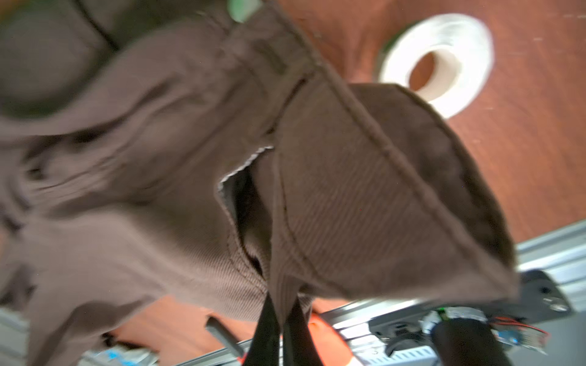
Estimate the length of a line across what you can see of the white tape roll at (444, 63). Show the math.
Real size ≈ 5.3 cm
Opposite edges: (401, 35), (485, 83)
Apparent size = √((485 - 401)² + (83 - 35)²) = 97 px
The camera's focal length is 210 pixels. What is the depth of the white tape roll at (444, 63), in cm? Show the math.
Depth = focal length × real size / apparent size = 210 × 5.3 / 97 = 11.5 cm
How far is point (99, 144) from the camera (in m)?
0.168
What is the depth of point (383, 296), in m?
0.067
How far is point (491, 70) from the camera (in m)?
0.129
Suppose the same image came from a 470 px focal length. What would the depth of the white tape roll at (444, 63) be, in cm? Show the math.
Depth = focal length × real size / apparent size = 470 × 5.3 / 97 = 25.7 cm
